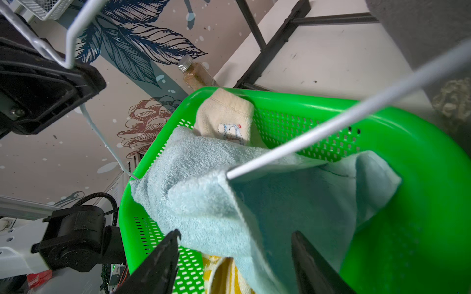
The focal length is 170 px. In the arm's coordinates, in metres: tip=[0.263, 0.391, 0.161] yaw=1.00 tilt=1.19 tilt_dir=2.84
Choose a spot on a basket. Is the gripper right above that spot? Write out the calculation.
Basket: at (409, 254)
Spot straight below the gripper: (300, 259)
Offset right in the picture ≈ 0.086 m
Offset up in the picture ≈ -0.004 m
Picture right, in the arm's axes = (cos(yaw), sin(yaw)) = (cos(1.00), sin(1.00)) = (0.540, 0.841)
Picture up, in the arm's axes = (-sin(yaw), cos(yaw)) = (-0.841, 0.540)
Move = offset right · picture right + offset up · picture up = 0.086 · (0.540, 0.841) + (-0.004) · (-0.841, 0.540) = (0.050, 0.070) m
New position = tip + move = (0.263, 0.391) + (0.050, 0.070) = (0.313, 0.461) m
Length of the move = √(0.050² + 0.070²) = 0.086 m
Lined up (within 0.02 m)? 0.086 ≥ 0.02, so no
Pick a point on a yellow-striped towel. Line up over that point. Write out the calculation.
Yellow-striped towel: at (224, 281)
Spot straight below the gripper: (300, 259)
Offset right in the picture ≈ -0.075 m
Offset up in the picture ≈ -0.020 m
Picture right, in the arm's axes = (cos(yaw), sin(yaw)) = (cos(1.00), sin(1.00)) = (0.540, 0.841)
Picture up, in the arm's axes = (-sin(yaw), cos(yaw)) = (-0.841, 0.540)
Move = offset right · picture right + offset up · picture up = -0.075 · (0.540, 0.841) + (-0.020) · (-0.841, 0.540) = (-0.024, -0.074) m
New position = tip + move = (0.263, 0.391) + (-0.024, -0.074) = (0.239, 0.317) m
Length of the move = √((-0.024)² + (-0.074)²) = 0.078 m
Lined up to begin with (within 0.02 m)? 0.078 ≥ 0.02, so no
